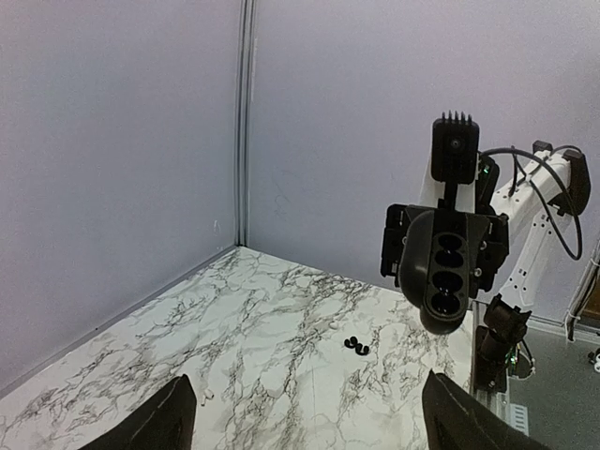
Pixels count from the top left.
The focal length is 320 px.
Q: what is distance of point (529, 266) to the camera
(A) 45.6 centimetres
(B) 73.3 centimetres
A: (A)
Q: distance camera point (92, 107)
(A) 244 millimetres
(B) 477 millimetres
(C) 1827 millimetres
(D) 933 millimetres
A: (B)
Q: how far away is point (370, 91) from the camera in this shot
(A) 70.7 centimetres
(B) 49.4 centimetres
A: (A)
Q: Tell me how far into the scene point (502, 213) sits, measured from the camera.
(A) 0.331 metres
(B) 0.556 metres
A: (A)
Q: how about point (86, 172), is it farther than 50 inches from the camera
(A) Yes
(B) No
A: (B)
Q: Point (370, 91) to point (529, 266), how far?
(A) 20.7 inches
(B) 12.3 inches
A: (A)
